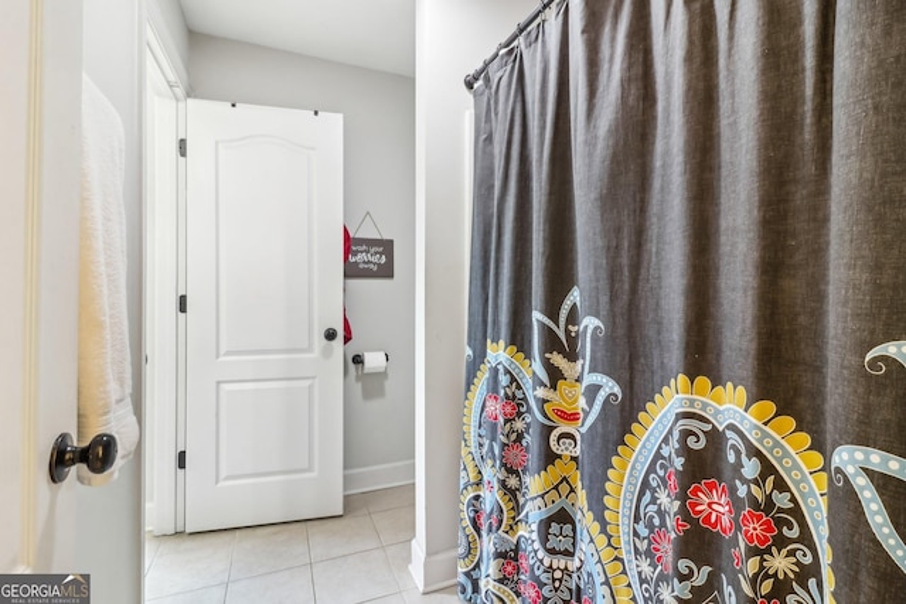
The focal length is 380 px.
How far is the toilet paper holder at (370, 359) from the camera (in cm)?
238.9
